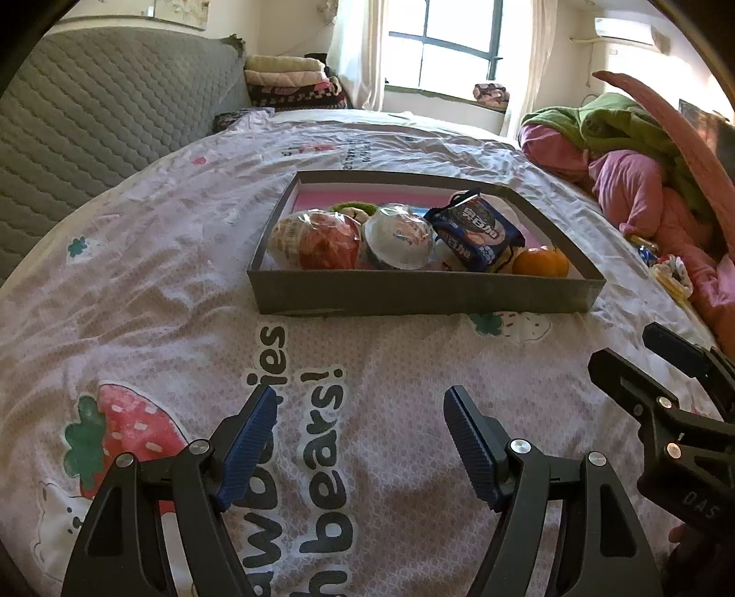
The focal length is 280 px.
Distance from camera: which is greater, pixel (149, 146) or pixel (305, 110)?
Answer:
It's pixel (305, 110).
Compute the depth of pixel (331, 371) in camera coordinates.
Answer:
About 15.8 centimeters from the camera.
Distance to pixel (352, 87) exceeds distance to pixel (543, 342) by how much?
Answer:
166.1 centimeters behind.
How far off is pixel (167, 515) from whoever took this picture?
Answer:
It's 7.9 centimeters away.
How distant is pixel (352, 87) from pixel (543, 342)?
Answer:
Looks like 258.0 centimeters.
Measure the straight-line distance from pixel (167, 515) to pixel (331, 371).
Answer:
It comes to 12.0 centimeters.
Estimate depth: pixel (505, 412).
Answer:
Roughly 13.3 centimeters from the viewpoint.
